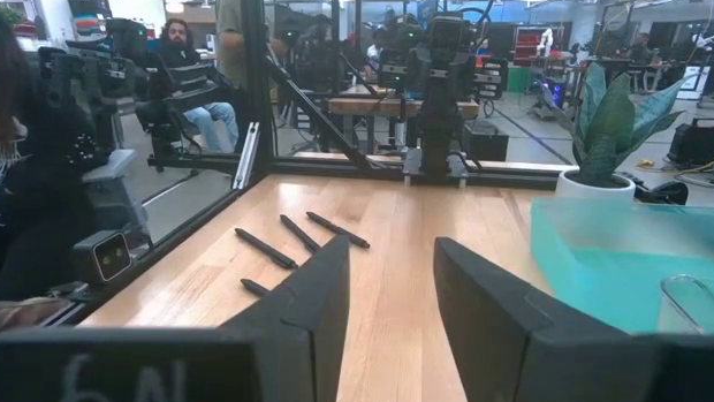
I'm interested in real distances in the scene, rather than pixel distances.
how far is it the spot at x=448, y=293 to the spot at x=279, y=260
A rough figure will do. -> 38cm.
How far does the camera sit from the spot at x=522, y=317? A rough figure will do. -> 6cm.
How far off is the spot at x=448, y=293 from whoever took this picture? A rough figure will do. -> 9cm.
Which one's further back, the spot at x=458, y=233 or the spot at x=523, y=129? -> The spot at x=523, y=129.
